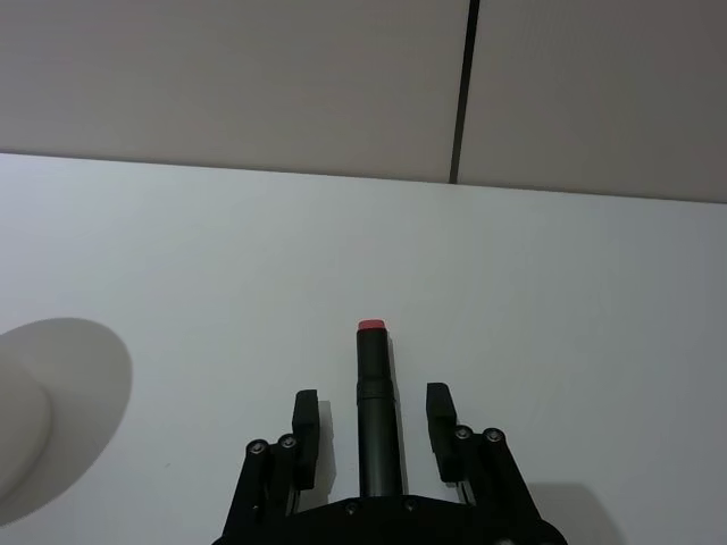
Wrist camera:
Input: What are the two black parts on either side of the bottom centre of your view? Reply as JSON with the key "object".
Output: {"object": "gripper fingers"}
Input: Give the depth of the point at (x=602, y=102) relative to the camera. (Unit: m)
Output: 0.222 meters.
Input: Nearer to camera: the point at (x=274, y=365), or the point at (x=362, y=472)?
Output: The point at (x=362, y=472).
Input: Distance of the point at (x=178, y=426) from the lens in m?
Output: 0.198 meters.
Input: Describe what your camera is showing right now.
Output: A black marker-like object with a red end lies between the two black fingers of your gripper on a plain white surface, with a rounded white object partly visible at the left edge and a pale panelled surface behind.
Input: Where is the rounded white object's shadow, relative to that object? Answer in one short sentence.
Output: The shadow falls on the white surface around the rounded white object.
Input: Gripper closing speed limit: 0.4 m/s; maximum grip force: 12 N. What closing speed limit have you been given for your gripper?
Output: 0.4 m/s
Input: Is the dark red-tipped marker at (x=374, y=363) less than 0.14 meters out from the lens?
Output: No.
